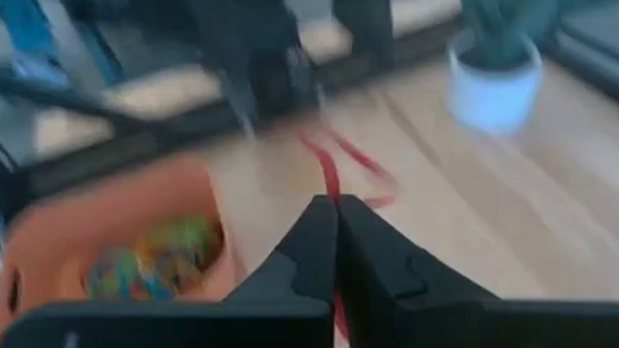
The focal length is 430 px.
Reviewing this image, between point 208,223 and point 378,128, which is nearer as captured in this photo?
point 208,223

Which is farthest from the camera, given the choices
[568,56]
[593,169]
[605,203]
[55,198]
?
[568,56]

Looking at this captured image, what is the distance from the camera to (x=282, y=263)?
2.77 inches

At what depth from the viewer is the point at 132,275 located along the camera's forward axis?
15.67 inches

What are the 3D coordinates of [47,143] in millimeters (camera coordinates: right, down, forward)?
(-387, -45, 602)

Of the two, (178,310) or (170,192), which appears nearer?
(178,310)

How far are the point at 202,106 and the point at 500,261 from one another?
0.412m

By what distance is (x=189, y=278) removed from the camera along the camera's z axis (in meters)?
0.408

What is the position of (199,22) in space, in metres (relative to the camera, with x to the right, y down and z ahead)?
(-0.045, -0.062, 0.169)

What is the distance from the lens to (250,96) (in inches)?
22.07

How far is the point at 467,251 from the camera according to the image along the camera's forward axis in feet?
1.384

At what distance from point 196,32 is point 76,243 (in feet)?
1.179

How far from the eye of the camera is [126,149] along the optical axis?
22.13 inches

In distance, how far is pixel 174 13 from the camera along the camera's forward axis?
177 mm

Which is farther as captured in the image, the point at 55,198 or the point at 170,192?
the point at 55,198

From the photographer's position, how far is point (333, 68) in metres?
0.623

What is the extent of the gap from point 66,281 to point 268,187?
0.238 metres

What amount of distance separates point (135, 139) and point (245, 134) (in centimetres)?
15.4

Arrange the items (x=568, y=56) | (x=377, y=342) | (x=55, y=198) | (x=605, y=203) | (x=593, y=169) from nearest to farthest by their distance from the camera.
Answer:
(x=377, y=342), (x=605, y=203), (x=593, y=169), (x=55, y=198), (x=568, y=56)

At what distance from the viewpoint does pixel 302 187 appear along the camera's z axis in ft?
1.629

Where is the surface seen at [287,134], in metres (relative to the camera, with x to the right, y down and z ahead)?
(-0.030, -0.054, 0.561)

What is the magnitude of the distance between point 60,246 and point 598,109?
2.082 ft

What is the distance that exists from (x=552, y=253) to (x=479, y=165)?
12.1 centimetres
